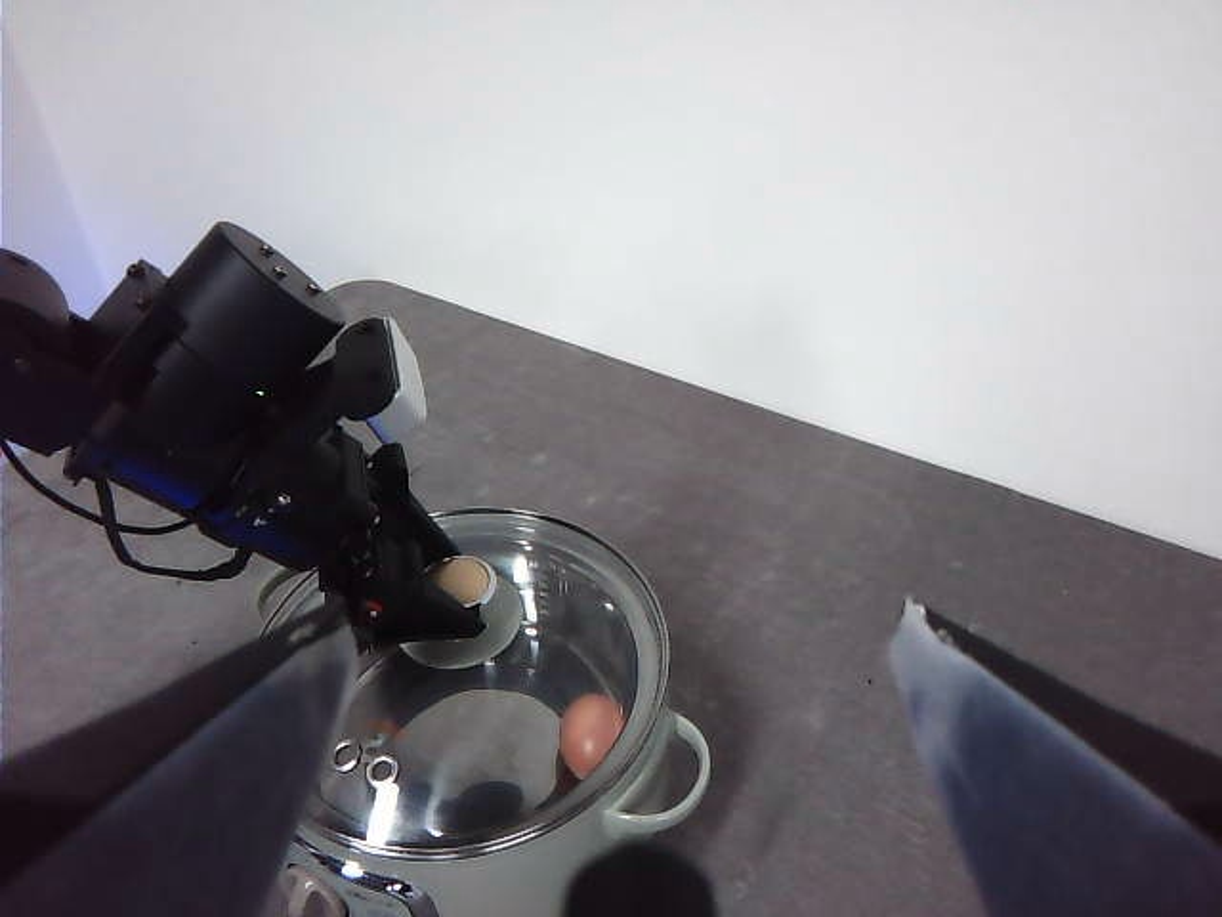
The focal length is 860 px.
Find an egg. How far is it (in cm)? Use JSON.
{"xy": [592, 725], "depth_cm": 52.1}
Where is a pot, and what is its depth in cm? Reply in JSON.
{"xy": [447, 810], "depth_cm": 54.5}
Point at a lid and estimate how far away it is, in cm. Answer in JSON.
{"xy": [447, 765], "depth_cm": 57.1}
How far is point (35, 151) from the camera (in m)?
1.18
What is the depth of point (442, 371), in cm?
96.8
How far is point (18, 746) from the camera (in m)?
0.59
